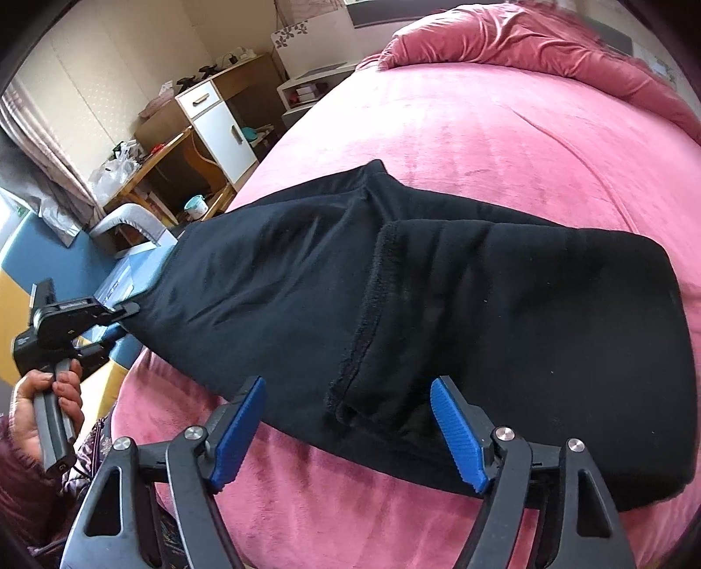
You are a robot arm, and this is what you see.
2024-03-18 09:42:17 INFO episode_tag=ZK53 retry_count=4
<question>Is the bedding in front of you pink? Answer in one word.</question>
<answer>Yes</answer>
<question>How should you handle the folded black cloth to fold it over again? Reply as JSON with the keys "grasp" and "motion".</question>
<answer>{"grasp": "pinch the edge gently without catching the bedding", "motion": "lift slightly, fold over slowly, then lay it flat"}</answer>
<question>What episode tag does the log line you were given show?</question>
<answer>ZK53</answer>
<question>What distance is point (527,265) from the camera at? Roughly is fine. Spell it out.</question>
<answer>fourteen centimetres</answer>
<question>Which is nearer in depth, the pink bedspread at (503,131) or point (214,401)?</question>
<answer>point (214,401)</answer>
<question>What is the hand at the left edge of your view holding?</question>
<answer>A black hand-held gripper</answer>
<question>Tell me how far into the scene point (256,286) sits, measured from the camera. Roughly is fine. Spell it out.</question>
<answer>twenty-three centimetres</answer>
